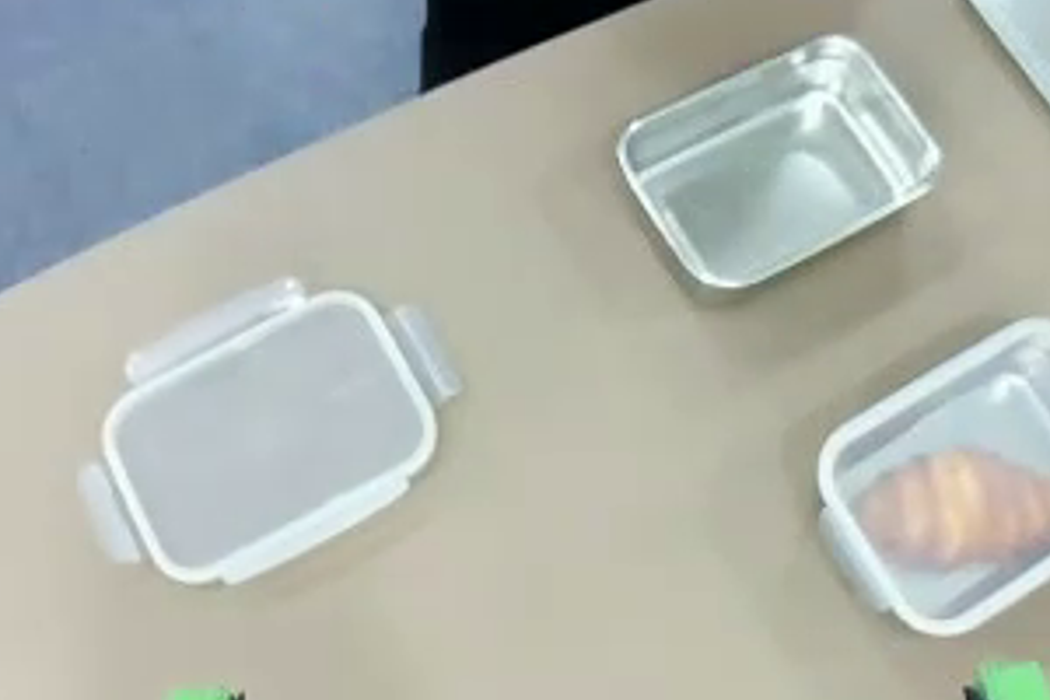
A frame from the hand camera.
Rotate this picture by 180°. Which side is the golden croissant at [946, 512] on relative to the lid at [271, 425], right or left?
Left
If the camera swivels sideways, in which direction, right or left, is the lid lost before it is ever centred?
Right
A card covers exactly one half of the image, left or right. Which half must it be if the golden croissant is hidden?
Right
